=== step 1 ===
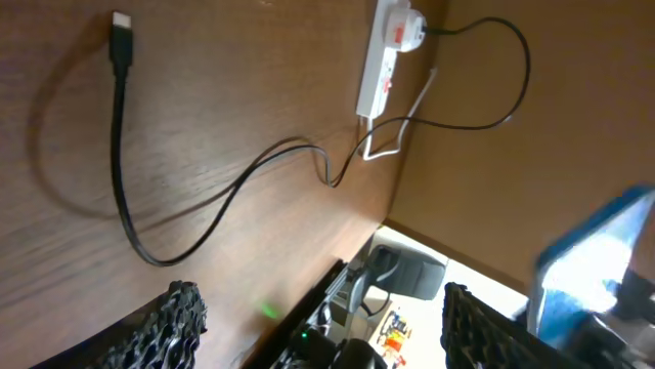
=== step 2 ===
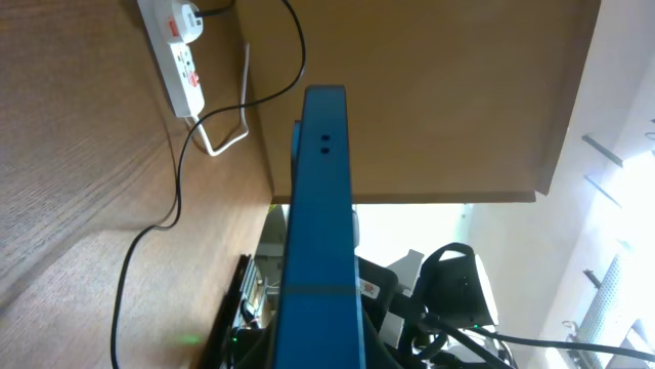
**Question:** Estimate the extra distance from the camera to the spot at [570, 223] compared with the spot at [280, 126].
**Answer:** 183.4 cm

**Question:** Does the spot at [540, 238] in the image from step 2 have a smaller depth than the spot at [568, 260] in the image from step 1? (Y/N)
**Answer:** N

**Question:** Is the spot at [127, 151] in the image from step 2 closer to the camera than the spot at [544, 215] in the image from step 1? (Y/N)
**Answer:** Y

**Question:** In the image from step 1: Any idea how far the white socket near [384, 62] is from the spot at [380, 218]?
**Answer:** 51.6 cm

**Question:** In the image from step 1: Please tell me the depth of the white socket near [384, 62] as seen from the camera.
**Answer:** 46.2 cm

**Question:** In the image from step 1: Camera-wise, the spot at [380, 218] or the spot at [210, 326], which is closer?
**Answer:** The spot at [210, 326]

